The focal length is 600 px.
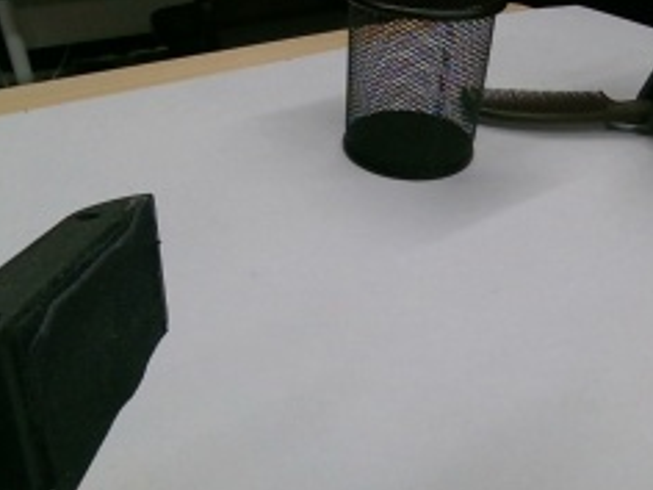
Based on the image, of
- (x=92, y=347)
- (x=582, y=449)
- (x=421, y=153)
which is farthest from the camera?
(x=421, y=153)

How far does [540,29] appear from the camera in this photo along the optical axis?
1.941 feet

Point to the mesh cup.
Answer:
(419, 73)

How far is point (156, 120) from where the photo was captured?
41.0 cm

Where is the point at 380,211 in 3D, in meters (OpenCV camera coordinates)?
(0.030, -0.018, 0.326)

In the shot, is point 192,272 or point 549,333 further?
point 192,272

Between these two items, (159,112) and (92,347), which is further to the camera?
(159,112)

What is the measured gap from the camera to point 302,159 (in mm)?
371

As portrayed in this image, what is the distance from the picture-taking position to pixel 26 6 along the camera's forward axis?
1.531 metres

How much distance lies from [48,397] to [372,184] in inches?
11.44

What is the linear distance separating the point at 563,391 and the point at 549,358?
0.017m

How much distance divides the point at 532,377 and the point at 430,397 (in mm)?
43

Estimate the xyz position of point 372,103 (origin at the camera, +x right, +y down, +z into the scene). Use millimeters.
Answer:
(26, -80, 336)

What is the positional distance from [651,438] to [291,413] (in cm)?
13.2

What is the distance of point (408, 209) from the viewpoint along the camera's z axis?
330 millimetres

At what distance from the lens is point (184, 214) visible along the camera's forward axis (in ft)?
1.058

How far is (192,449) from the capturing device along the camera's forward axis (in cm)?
21.1

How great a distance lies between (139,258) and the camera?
0.304ft
